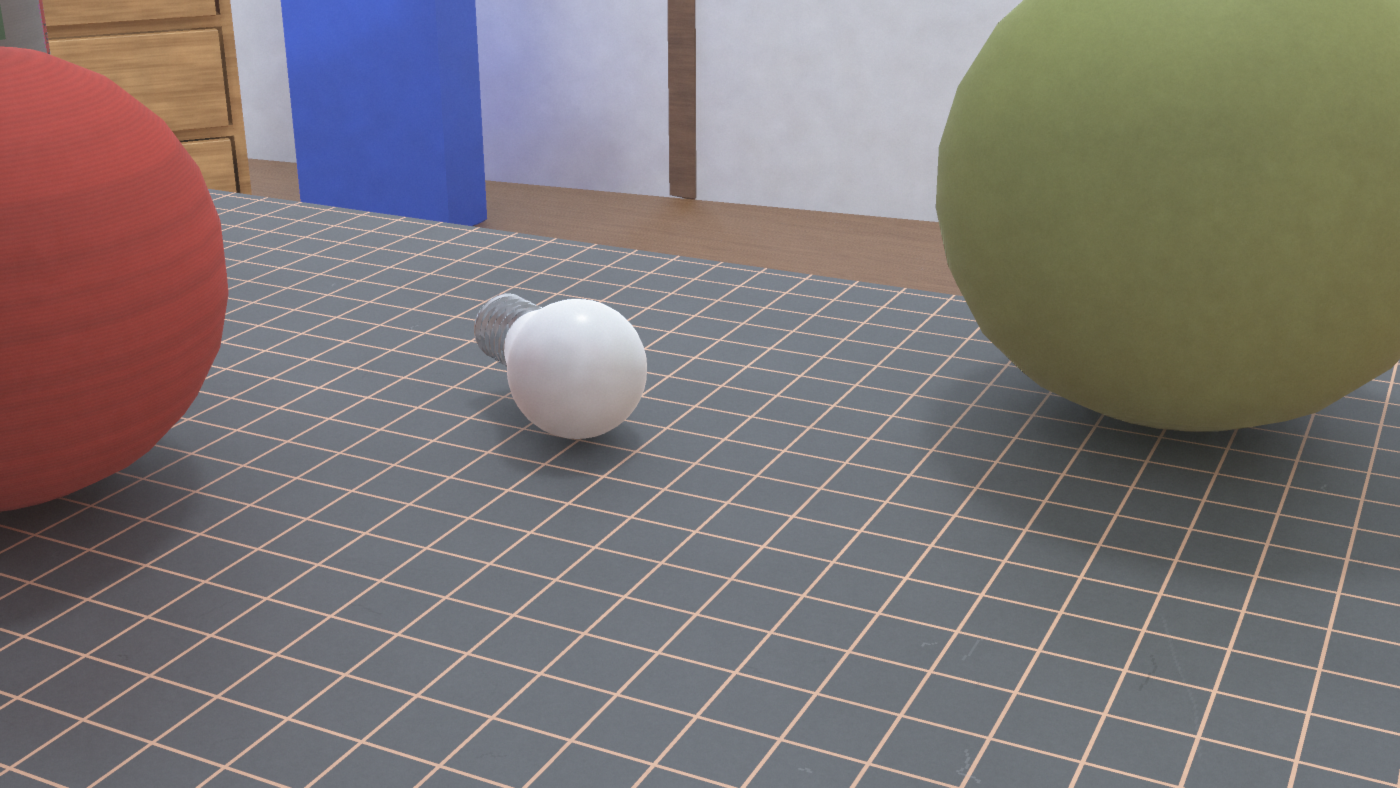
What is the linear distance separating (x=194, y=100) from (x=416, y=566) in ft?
5.73

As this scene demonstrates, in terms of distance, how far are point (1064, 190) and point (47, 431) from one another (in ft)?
0.47

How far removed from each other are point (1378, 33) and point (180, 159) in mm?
171

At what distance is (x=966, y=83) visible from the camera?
0.830 feet

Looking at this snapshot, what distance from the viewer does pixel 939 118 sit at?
285.3 centimetres

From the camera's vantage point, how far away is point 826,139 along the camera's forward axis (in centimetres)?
293.9

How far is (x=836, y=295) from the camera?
32.8cm

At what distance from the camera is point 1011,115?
23.6 cm

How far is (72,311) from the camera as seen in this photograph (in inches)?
8.15

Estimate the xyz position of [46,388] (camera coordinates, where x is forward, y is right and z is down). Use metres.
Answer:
(0.208, -0.085, -0.001)

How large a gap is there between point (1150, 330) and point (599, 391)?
83mm

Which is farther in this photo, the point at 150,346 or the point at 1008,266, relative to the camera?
the point at 1008,266

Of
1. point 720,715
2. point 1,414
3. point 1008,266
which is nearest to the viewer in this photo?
point 720,715

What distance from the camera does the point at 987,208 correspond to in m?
0.24

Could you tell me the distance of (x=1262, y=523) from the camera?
0.23 meters

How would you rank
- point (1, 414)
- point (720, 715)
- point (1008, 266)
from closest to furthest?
point (720, 715)
point (1, 414)
point (1008, 266)

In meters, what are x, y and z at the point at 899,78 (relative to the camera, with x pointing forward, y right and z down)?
(2.852, 0.356, -0.564)

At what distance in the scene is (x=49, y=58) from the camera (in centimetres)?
22.5

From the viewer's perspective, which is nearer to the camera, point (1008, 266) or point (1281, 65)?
point (1281, 65)

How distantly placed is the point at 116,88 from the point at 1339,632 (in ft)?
0.60

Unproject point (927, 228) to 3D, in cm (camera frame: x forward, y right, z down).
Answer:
(288.2, 41.1, -29.9)
